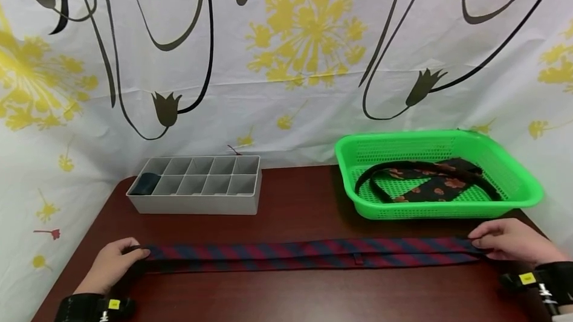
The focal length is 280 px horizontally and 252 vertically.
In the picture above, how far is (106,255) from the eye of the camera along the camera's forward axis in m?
0.516

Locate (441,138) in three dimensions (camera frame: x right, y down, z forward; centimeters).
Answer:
(39.6, -6.6, 76.3)

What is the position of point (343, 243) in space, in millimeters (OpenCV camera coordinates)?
(116, 187, 601)

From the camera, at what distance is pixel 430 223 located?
63.5 cm

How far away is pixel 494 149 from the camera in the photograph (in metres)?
0.706

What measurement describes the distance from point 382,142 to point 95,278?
2.321ft

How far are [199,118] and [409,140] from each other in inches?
21.34

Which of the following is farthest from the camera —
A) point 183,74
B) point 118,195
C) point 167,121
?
point 118,195

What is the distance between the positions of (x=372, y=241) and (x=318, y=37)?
1.545 ft

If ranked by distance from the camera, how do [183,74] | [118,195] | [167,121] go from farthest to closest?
[118,195], [167,121], [183,74]

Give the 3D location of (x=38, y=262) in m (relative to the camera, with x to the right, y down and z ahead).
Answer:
(-0.494, 0.225, 0.537)

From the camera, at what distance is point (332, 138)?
75.8cm

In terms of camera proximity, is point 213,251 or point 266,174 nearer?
point 213,251

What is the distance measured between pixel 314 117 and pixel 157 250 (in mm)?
485

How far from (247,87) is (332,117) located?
8.97 inches

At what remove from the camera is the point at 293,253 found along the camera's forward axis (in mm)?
591

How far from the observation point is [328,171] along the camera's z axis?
81.2 cm

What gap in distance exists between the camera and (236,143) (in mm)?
741

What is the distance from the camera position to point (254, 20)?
1.715 feet

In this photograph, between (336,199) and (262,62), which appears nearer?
(262,62)

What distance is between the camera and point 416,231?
618mm

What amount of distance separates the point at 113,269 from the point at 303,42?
0.598 m

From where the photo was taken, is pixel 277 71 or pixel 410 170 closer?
pixel 277 71
